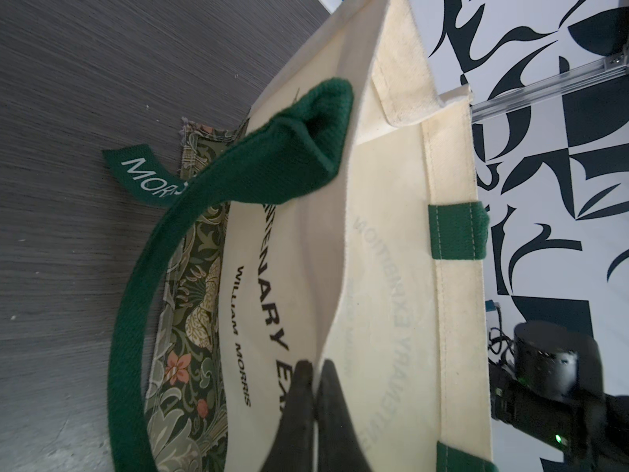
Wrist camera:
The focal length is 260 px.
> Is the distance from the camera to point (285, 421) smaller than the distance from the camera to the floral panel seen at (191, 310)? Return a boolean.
true
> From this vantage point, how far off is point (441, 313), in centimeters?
21.9 cm
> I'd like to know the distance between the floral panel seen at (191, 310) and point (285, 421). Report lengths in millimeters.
197 mm
